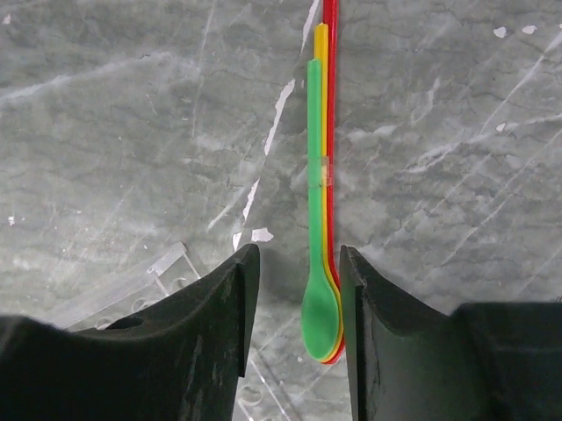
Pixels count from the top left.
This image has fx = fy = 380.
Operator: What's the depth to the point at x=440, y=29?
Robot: Roughly 13.7 centimetres.
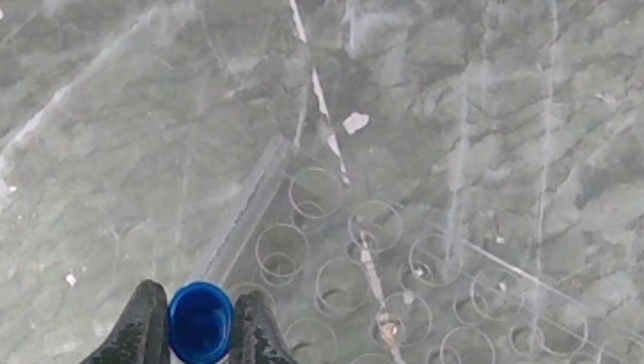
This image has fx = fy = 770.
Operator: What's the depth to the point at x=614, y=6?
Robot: Roughly 28.3 centimetres.
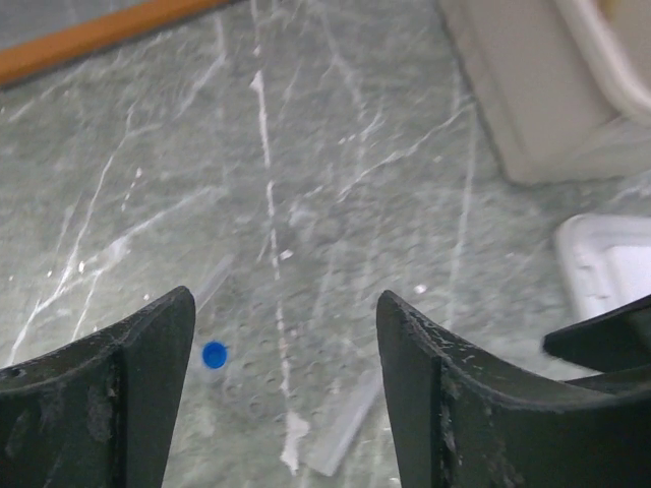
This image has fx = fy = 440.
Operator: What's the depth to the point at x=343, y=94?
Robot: Roughly 41.2 centimetres.
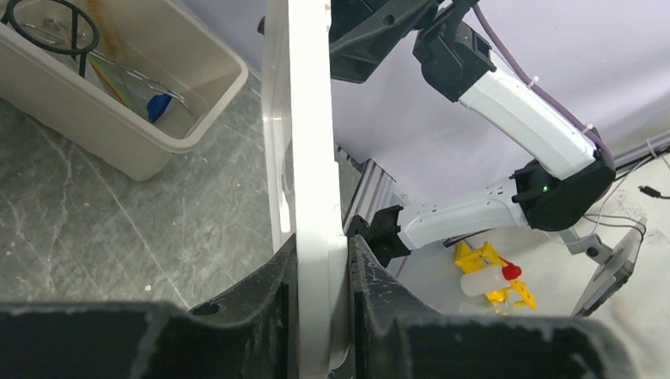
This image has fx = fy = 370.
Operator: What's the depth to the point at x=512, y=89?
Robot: Roughly 40.1 centimetres.
